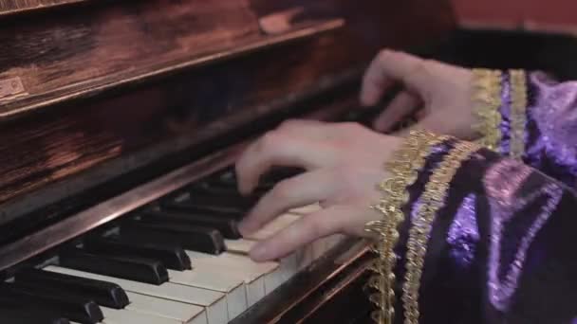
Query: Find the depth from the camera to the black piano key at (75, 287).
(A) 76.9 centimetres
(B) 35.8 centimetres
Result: A
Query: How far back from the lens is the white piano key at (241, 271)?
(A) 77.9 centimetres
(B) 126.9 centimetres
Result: A
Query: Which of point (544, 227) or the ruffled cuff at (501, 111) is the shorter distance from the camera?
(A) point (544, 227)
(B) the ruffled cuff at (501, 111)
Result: A
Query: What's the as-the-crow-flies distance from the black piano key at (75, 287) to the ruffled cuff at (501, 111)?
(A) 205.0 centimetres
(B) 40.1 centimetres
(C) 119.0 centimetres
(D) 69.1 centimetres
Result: B
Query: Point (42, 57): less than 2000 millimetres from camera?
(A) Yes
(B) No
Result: A
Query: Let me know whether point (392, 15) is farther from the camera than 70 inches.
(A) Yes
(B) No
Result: B
